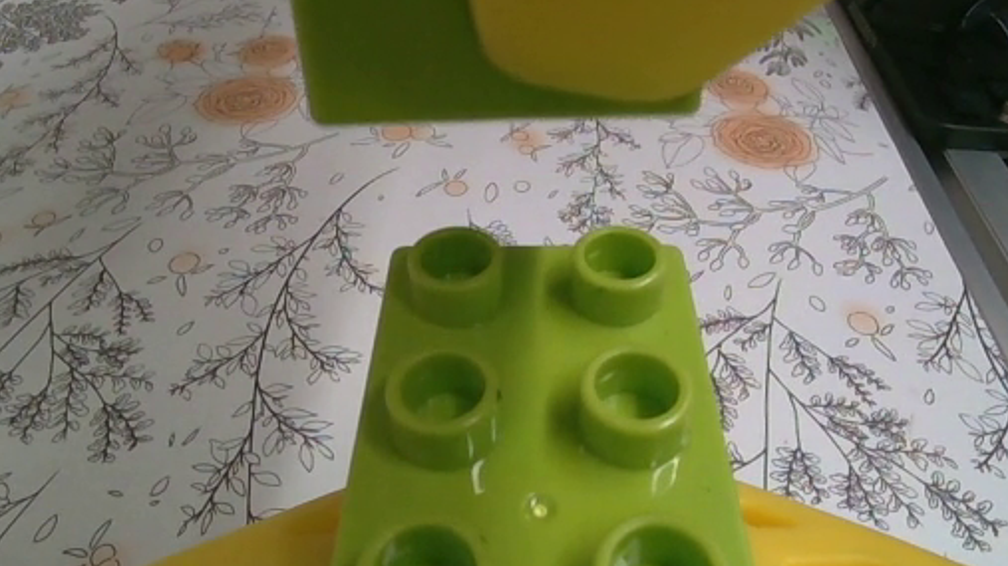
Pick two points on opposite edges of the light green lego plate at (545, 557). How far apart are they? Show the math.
Physical span ≈ 3.1 cm
Edges: (350, 471), (730, 471)
Apparent span = 730 - 350 = 380 px
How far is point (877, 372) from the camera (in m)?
0.211
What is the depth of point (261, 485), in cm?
17.8
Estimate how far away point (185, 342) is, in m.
0.210
